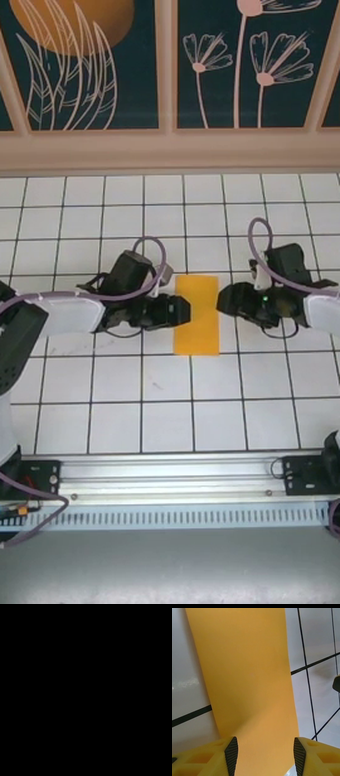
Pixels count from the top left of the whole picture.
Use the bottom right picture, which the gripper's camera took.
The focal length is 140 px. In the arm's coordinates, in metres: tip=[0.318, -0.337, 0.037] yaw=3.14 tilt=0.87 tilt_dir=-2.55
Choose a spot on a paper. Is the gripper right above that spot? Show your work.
Paper: at (247, 678)
Where the gripper would land: (242, 733)
Error right in the picture ≈ 0.004 m
Error up in the picture ≈ 0.046 m
Picture right, in the arm's axes = (cos(yaw), sin(yaw)) = (cos(3.14), sin(3.14)) = (-1.000, 0.002)
Picture up, in the arm's axes = (-sin(yaw), cos(yaw)) = (-0.002, -1.000)
Move = error right × picture right + error up × picture up = 0.004 × (-1.000, 0.002) + 0.046 × (-0.002, -1.000) = (-0.004, -0.046) m
Goal = tip + move = (0.318, -0.337) + (-0.004, -0.046) = (0.314, -0.383) m
Length of the move = √((-0.004)² + (-0.046)²) = 0.046 m
Lined up (within 0.02 m)? 0.046 ≥ 0.02, so no
